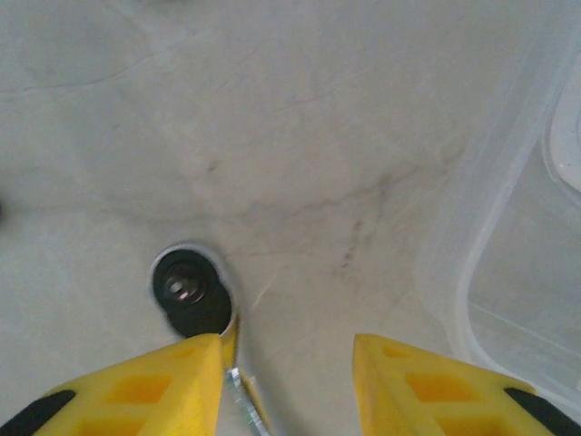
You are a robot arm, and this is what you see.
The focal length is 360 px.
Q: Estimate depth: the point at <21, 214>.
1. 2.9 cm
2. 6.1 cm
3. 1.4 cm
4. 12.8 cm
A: 4
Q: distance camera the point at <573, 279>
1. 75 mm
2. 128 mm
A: 2
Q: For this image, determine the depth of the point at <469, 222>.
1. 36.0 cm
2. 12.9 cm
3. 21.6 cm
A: 2
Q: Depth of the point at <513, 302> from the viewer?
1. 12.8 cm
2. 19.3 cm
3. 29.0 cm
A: 1
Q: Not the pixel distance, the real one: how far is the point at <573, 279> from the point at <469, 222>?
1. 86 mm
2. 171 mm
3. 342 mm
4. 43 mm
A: 4
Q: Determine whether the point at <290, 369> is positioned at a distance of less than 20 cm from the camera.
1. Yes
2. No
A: 1
